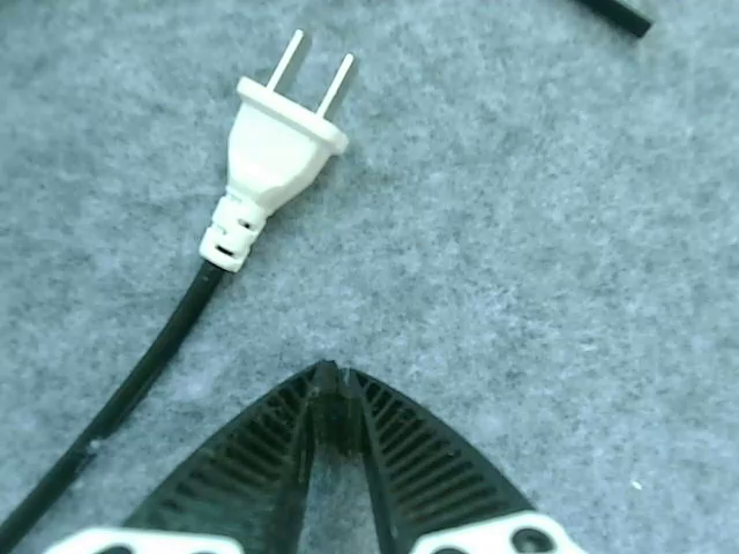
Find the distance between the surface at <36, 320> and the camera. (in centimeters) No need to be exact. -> 12 cm
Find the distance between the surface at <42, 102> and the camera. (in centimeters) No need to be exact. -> 12 cm
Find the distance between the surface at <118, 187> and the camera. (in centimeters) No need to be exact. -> 12 cm
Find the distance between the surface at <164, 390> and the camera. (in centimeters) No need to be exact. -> 12 cm
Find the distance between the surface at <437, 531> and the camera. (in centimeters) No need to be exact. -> 8 cm
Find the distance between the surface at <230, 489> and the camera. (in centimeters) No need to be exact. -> 8 cm
